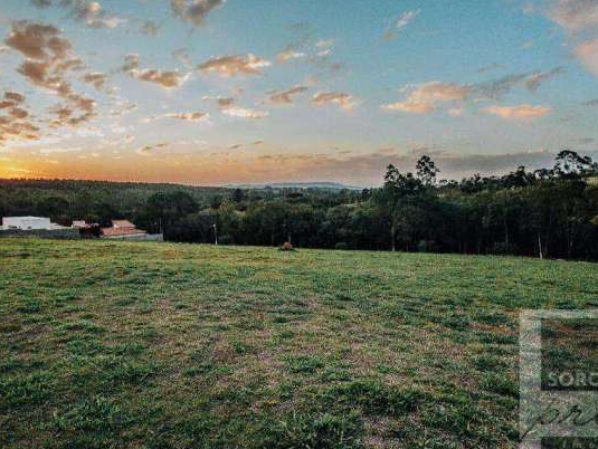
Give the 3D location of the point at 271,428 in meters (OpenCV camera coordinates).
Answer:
(-0.29, 2.14, 3.69)

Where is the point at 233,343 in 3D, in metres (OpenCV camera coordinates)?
(-1.14, 2.07, 6.12)

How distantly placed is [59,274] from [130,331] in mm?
7351

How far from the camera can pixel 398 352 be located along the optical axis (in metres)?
5.89

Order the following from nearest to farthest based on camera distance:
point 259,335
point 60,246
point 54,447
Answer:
point 54,447
point 259,335
point 60,246

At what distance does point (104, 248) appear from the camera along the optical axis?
68.9ft

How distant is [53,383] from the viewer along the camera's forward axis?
457 centimetres

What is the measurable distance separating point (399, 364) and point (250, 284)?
718 centimetres

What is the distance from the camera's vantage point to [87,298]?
913cm

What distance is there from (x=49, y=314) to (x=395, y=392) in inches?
288

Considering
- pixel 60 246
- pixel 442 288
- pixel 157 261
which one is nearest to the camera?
pixel 442 288

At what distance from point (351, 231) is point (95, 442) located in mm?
44117

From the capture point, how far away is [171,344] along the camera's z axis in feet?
19.8

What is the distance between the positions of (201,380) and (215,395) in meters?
0.49

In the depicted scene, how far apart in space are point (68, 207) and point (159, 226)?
2121cm

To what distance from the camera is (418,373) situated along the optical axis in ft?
16.4

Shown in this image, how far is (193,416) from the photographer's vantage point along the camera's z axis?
3.89m

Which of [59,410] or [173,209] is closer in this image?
[59,410]

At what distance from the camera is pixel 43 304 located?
831 cm

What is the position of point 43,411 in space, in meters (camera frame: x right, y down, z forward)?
(-2.88, 2.11, 3.97)

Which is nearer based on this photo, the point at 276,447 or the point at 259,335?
the point at 276,447

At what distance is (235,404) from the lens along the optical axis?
4156mm
